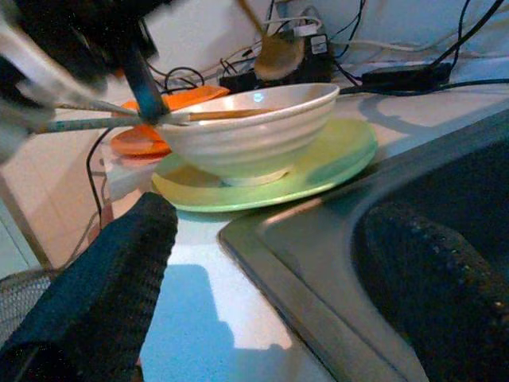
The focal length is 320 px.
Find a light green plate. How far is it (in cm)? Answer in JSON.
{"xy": [343, 149], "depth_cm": 30.0}
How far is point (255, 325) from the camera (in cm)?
14.9
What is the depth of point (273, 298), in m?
0.16
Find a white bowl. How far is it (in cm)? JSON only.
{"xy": [251, 150], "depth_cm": 22.4}
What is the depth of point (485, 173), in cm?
29.8
